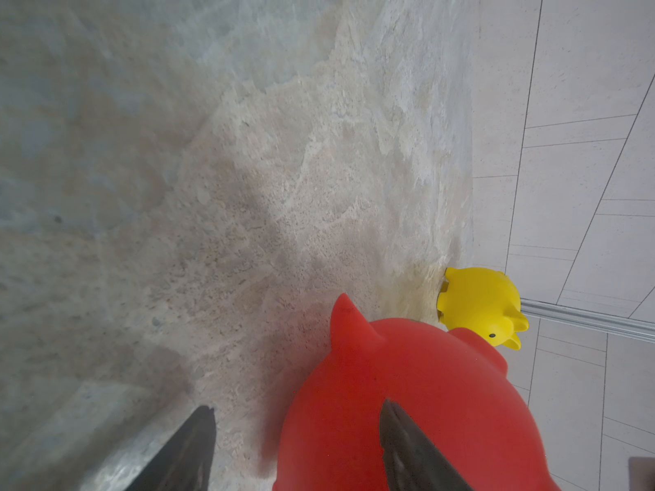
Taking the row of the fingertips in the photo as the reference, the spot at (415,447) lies below it.
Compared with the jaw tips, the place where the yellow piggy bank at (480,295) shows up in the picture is higher.
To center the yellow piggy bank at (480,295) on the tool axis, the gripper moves 0.262 metres right and 0.134 metres down.
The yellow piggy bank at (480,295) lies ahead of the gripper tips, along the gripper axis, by 0.265 metres.
